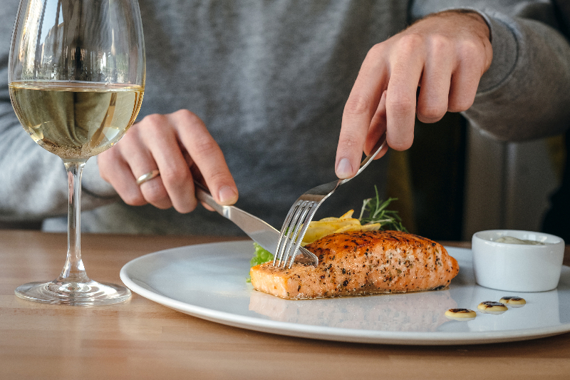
which is deeper the grilled salmon fillet or the rosemary sprig the rosemary sprig
Tell me how long the grilled salmon fillet is, end to end. Report lengths in inches. 5.1 inches
